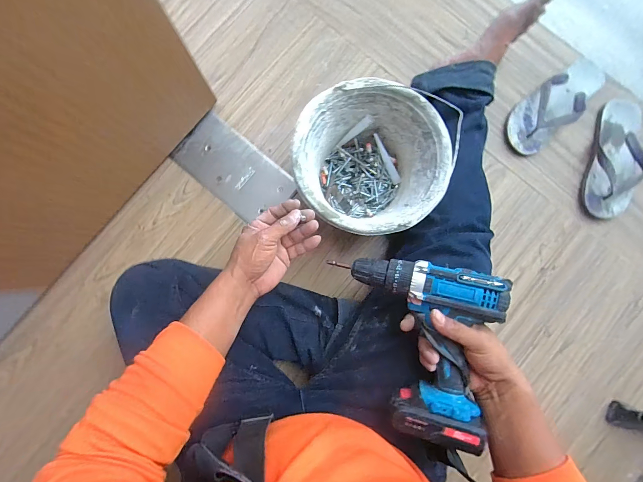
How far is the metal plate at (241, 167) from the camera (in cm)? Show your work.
Opposite edges: (191, 131), (277, 204)
Actual size: about 23.0 cm
Size in pixels = sqrt((277 - 191)^2 + (204 - 131)^2) = 113 px
Focal length: about 310 px
Depth = focal length * actual size / size in pixels = 310 * 23.0 / 113 = 63.1 cm
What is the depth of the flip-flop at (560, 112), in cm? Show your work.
Opposite edges: (508, 144), (599, 68)
Actual size: about 24.5 cm
Size in pixels = sqrt((599 - 508)^2 + (144 - 68)^2) = 119 px
Depth = focal length * actual size / size in pixels = 310 * 24.5 / 119 = 63.8 cm
